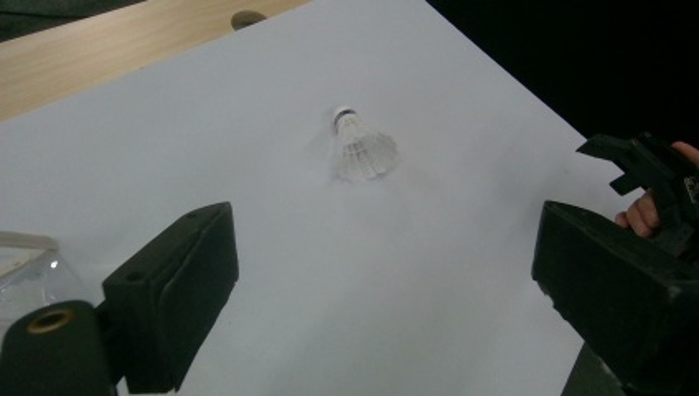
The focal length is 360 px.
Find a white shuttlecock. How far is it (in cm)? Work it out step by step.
Location: (368, 154)
Edge pixels: (338, 144), (394, 144)
Span in pixels = 394 - 338 = 56 px
Physical span ~ 5.9 cm
Distance from the camera = focal length * physical span / span in pixels = 360 * 5.9 / 56 = 37.9 cm
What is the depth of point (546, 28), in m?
0.568
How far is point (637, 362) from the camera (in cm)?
6.3
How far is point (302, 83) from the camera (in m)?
0.400
